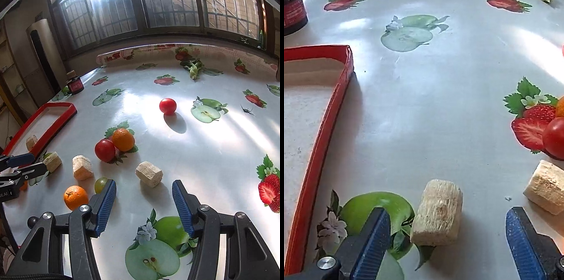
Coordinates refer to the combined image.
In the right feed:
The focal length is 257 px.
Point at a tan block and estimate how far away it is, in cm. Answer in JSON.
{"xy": [437, 219], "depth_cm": 13.2}
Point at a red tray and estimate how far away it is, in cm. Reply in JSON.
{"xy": [319, 140], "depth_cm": 16.0}
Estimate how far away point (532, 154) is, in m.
0.19
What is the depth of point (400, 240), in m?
0.15
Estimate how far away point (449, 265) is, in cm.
14.4
